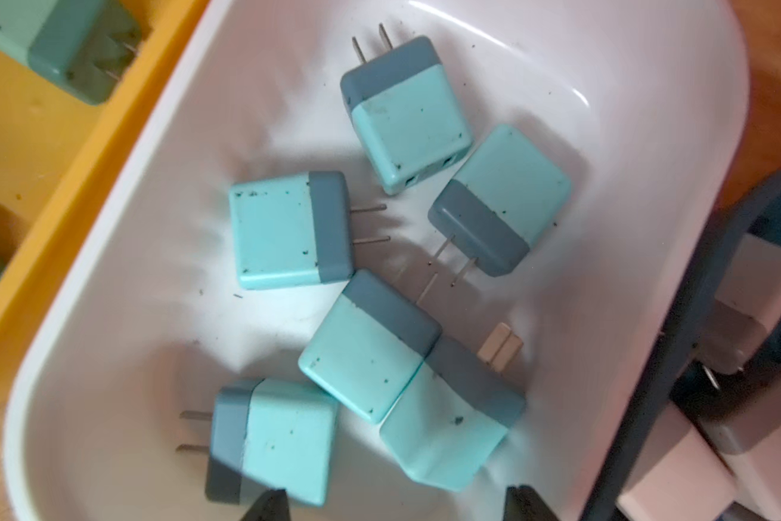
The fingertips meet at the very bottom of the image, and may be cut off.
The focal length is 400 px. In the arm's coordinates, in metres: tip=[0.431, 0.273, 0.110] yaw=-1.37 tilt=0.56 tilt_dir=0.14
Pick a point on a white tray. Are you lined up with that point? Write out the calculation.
White tray: at (84, 304)
Where the gripper would land: (393, 448)
Gap right in the image ≈ -0.100 m
Gap up in the image ≈ 0.047 m
Image right, in the arm's axes = (cos(yaw), sin(yaw)) = (cos(-1.37), sin(-1.37)) = (0.199, -0.980)
Image up, in the arm's axes = (-sin(yaw), cos(yaw)) = (0.980, 0.199)
Move = gap right × image right + gap up × image up = -0.100 × (0.199, -0.980) + 0.047 × (0.980, 0.199) = (0.026, 0.107) m
New position = tip + move = (0.431, 0.273) + (0.026, 0.107) = (0.457, 0.380) m
Length of the move = √(0.026² + 0.107²) = 0.110 m
Lined up (within 0.02 m)? 0.110 ≥ 0.02, so no
